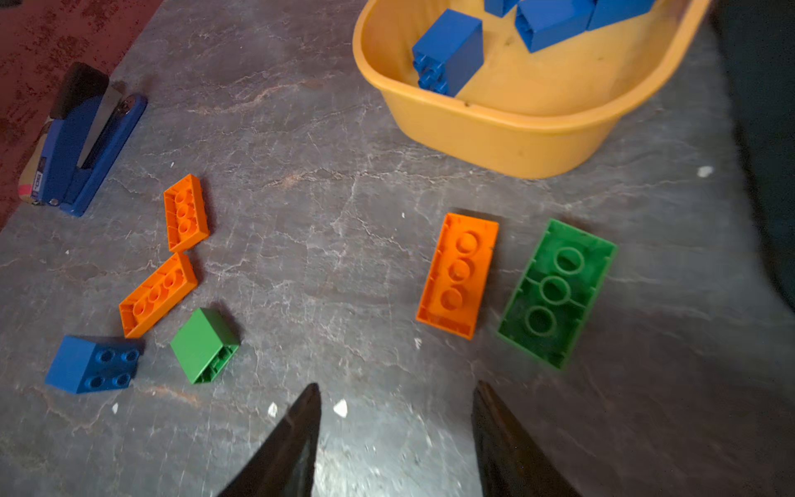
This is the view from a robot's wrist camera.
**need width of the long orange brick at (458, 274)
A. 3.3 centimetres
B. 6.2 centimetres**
A

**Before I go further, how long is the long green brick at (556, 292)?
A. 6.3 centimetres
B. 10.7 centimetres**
A

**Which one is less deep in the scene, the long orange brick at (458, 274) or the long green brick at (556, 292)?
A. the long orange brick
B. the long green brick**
B

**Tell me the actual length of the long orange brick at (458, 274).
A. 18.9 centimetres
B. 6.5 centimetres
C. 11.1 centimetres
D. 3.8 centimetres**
B

